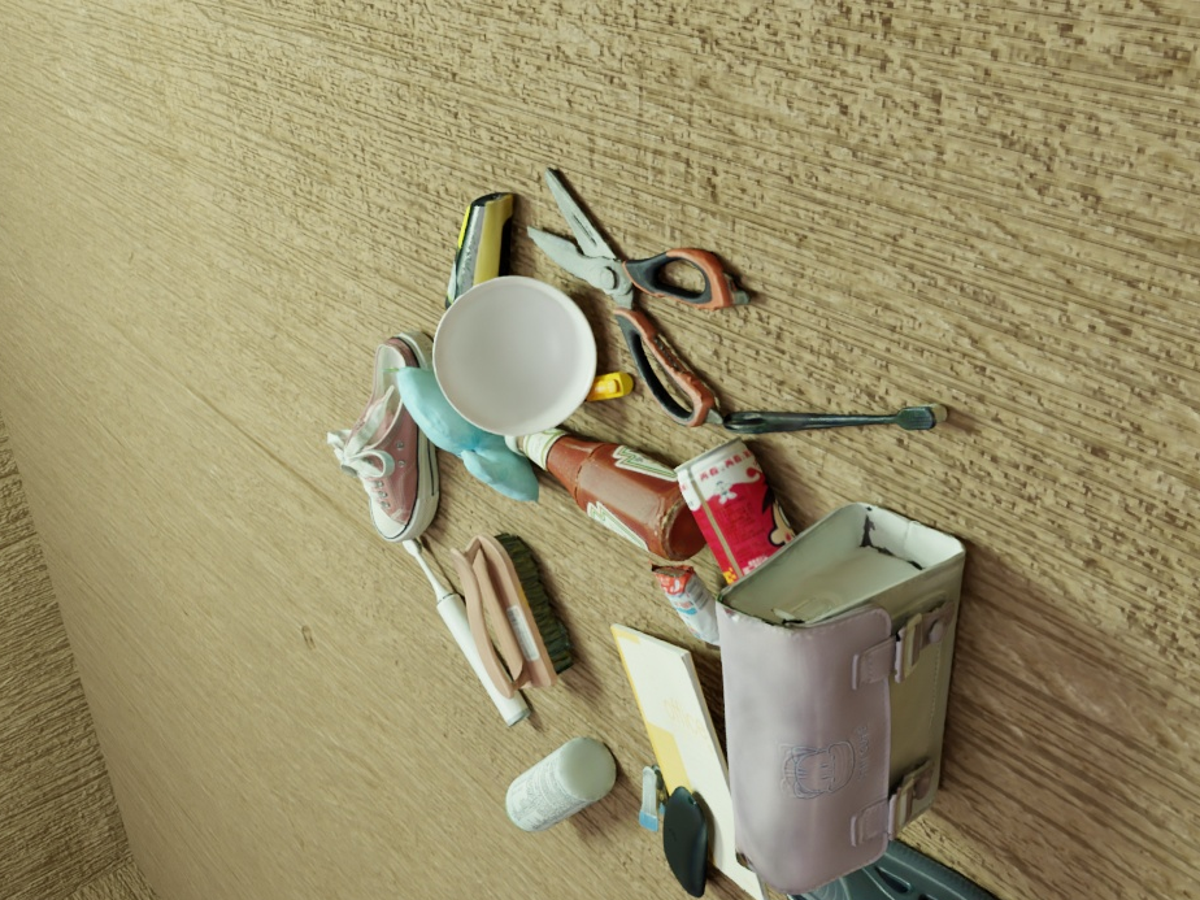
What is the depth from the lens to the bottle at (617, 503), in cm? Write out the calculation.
Opposite edges: (508, 438), (699, 552)
Real size across the view ≈ 16.5 cm
Size in the image = √((699 − 508)² + (552 − 438)²) = 222 px
Focal length ≈ 1190 px
Distance = focal length × real size / size in the image = 1190 × 16.5 / 222 = 88.4 cm
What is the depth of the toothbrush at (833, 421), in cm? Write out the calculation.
Opposite edges: (721, 422), (946, 417)
Real size across the view ≈ 13.7 cm
Size in the image = √((946 − 721)² + (422 − 417)²) = 225 px
Distance = focal length × real size / size in the image = 1190 × 13.7 / 225 = 72.5 cm
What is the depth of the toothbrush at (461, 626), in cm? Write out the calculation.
Opposite edges: (408, 539), (521, 720)
Real size across the view ≈ 21.2 cm
Size in the image = √((521 − 408)² + (720 − 539)²) = 213 px
Distance = focal length × real size / size in the image = 1190 × 21.2 / 213 = 118.4 cm
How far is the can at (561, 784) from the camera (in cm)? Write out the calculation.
Opposite edges: (510, 819), (611, 751)
Real size across the view ≈ 11.4 cm
Size in the image = √((611 − 510)² + (819 − 751)²) = 122 px
Distance = focal length × real size / size in the image = 1190 × 11.4 / 122 = 111.2 cm
